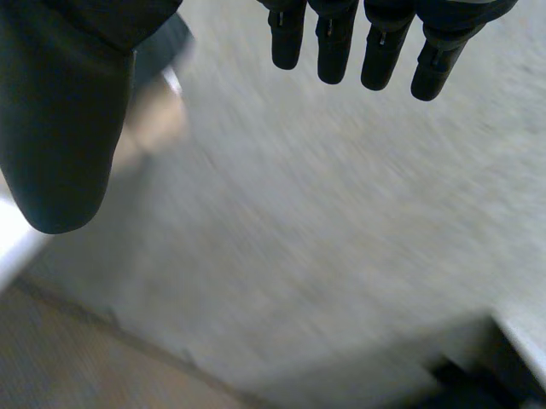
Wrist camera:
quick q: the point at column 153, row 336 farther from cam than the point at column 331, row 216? Yes.
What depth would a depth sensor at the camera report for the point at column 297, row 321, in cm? Roughly 92.5 cm.
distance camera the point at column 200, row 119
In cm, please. Roughly 63.2 cm.
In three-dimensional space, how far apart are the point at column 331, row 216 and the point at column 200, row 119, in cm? Roughly 34.3 cm.
